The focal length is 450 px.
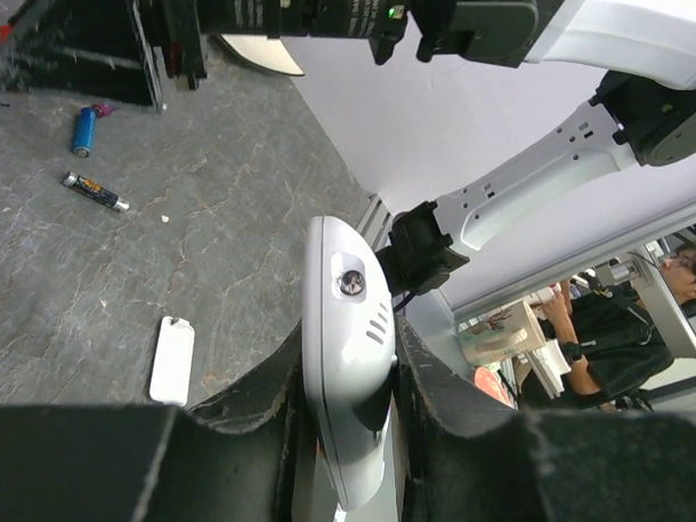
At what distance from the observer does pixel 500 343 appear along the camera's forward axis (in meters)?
0.79

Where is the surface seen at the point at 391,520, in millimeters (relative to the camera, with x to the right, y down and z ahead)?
(43, 251, 427)

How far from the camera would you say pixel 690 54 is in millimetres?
310

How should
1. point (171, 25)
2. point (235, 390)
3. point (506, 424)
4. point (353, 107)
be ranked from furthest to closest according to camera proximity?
point (353, 107) > point (171, 25) > point (235, 390) > point (506, 424)

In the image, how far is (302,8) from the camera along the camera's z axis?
0.22 m

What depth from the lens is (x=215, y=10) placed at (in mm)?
213

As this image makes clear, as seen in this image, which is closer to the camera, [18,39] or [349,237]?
[349,237]

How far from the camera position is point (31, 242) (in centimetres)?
26.2

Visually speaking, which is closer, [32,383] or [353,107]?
[32,383]

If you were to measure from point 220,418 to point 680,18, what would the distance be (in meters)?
0.37

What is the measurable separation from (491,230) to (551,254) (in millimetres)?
422

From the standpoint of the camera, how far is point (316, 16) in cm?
22.3

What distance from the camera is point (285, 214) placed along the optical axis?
1.732 feet

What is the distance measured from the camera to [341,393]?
3.78 inches

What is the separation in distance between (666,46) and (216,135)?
0.40 m

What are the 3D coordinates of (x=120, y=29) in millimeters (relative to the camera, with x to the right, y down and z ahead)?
(-102, -104, 203)

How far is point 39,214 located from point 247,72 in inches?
16.23

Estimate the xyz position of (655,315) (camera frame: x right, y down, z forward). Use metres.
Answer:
(0.687, 0.122, 0.967)

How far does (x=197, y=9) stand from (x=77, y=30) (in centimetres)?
5.4

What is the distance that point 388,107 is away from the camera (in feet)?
2.52

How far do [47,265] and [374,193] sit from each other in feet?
2.07

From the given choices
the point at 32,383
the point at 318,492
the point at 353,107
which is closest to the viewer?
the point at 32,383

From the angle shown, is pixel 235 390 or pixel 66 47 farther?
pixel 66 47
